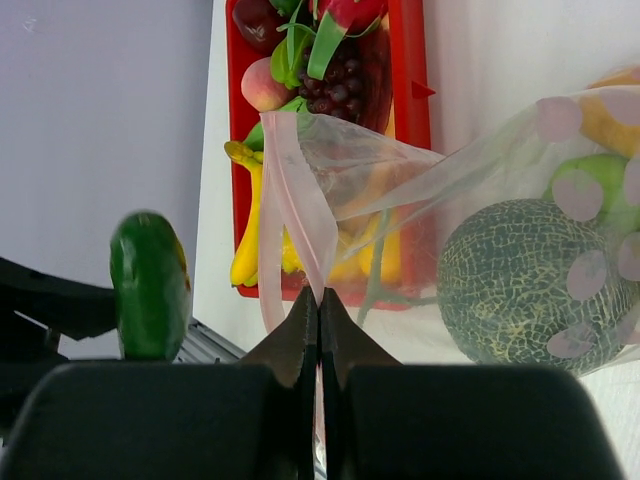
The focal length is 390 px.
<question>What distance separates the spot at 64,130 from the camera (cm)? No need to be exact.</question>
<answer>64 cm.</answer>
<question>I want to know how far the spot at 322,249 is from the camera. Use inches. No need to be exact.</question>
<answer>Depth: 6 in.</answer>
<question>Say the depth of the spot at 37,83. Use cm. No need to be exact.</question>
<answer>The spot at 37,83 sits about 61 cm away.</answer>
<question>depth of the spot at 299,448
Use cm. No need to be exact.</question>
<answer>It's about 6 cm away.</answer>
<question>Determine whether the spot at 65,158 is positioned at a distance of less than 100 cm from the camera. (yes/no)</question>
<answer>yes</answer>
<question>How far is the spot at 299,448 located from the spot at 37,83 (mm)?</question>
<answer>Looks like 761 mm.</answer>
